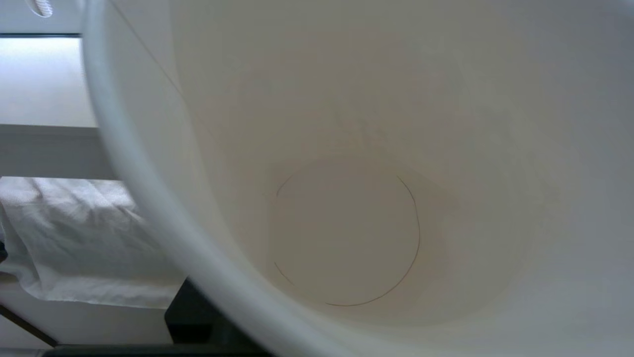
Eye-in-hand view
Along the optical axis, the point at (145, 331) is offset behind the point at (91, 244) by 12.0cm.
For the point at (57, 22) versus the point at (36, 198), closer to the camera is the point at (57, 22).
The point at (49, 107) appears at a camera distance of 43.7cm.
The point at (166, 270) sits 76.1cm from the camera.
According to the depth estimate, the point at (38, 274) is 77.3cm from the camera.
